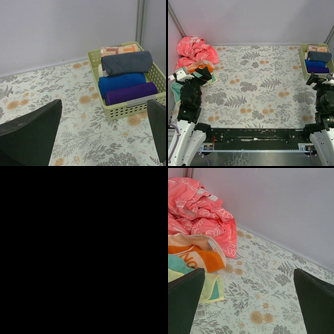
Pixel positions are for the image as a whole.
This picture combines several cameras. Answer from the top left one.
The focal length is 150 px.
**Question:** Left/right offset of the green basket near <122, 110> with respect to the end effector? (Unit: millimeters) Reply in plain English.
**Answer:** Seen from the wrist camera, the green basket near <122, 110> is offset from the fingertips by 51 mm right.

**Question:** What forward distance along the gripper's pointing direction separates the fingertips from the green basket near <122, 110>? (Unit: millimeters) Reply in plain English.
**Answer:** The axial distance from the jaws to the green basket near <122, 110> is 135 mm.

